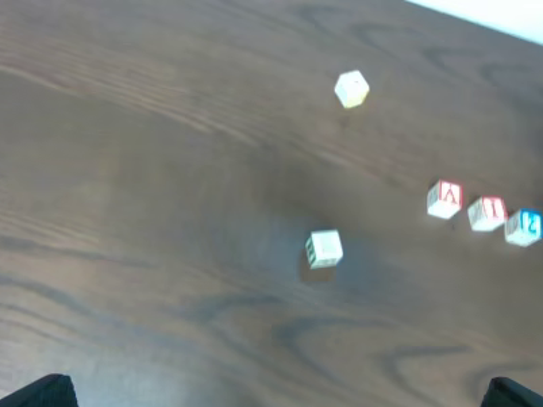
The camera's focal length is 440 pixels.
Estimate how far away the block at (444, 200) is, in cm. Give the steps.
Actual size ~ 4.6 cm
Endpoints: (444, 180), (444, 218)
Apparent size = 218 - 180 = 38 px
Depth = focal length * actual size / apparent size = 440 * 4.6 / 38 = 53.3 cm
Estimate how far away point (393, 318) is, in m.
0.480
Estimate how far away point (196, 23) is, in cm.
59.2
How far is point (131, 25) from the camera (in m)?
0.572
